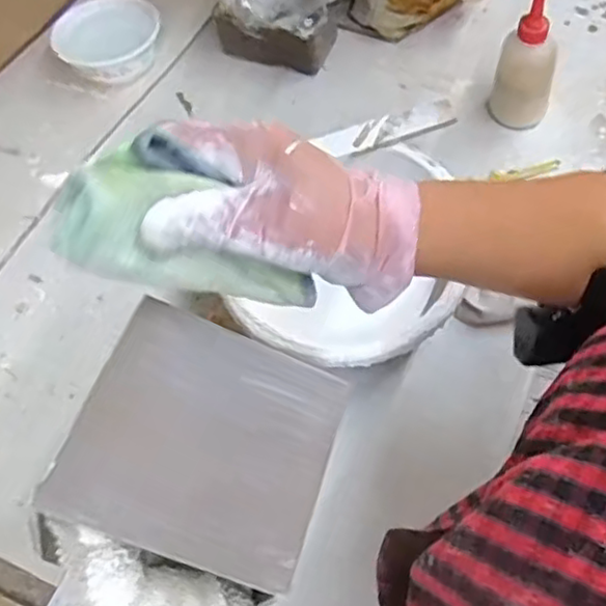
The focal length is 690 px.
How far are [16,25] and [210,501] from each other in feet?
2.467

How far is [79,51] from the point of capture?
2.568 feet

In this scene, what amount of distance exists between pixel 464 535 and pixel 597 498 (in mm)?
53

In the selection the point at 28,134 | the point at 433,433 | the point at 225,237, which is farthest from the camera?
the point at 28,134

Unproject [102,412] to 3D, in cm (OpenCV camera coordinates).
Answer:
(-8.4, 4.7, 30.5)

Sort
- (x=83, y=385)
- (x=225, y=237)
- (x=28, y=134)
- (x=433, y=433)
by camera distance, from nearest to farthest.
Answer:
(x=225, y=237), (x=433, y=433), (x=83, y=385), (x=28, y=134)

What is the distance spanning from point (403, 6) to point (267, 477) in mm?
629

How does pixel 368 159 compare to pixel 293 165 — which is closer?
pixel 293 165

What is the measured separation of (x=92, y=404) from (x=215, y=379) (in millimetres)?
54

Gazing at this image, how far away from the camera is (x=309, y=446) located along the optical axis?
32.5cm

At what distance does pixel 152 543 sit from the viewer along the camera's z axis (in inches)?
11.41

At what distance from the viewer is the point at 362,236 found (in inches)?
12.12

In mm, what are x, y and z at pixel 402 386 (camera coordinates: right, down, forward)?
(89, 74, 601)

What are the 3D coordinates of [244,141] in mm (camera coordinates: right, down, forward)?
(-24, -70, 308)

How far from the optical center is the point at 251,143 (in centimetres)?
30.7

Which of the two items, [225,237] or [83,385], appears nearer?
[225,237]

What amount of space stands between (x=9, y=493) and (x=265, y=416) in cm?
39.8

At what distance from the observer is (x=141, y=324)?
0.335 metres

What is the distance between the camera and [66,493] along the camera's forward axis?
0.287m

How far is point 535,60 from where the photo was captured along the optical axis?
0.672m

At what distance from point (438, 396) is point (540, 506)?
39.0 centimetres

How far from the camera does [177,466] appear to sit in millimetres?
305

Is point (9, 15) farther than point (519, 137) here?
Yes
